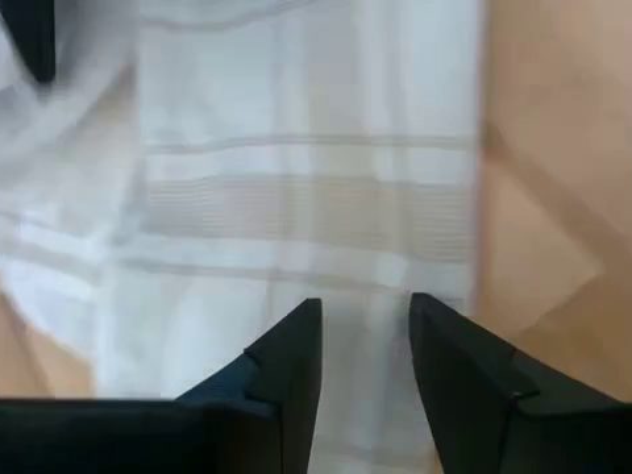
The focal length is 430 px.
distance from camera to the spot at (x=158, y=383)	15.6 cm.
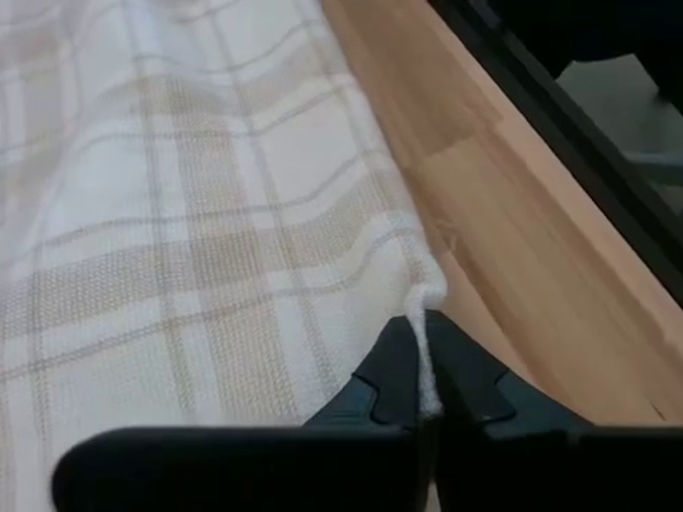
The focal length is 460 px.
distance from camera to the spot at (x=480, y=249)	15.6 cm.
